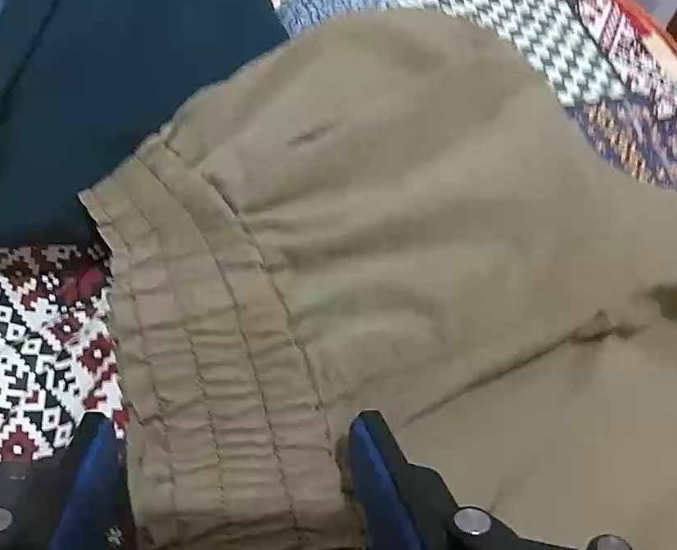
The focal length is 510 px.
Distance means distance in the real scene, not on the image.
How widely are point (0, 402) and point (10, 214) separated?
0.322ft

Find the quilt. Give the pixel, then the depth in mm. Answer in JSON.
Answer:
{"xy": [2, 359], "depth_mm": 208}

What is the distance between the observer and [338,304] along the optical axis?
5.20 inches

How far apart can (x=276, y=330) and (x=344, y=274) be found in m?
0.025

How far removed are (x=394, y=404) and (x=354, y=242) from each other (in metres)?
0.046

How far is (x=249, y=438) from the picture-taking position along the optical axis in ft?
0.355

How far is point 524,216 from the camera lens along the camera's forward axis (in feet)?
0.516

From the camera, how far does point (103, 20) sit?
0.279 m

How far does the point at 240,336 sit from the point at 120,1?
29.5 centimetres

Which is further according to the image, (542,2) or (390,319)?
(542,2)

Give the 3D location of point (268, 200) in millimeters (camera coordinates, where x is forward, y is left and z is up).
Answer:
(148, 20, 22)

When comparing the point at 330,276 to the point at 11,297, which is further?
the point at 11,297

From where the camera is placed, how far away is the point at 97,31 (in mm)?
274

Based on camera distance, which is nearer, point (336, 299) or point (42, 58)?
point (336, 299)

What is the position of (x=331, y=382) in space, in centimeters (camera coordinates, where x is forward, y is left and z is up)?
(12.0, 0.1, -2.6)

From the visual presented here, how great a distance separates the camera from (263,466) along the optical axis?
10.4cm

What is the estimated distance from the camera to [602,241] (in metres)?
0.167

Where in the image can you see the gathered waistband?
(230, 424)

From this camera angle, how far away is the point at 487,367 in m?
0.135
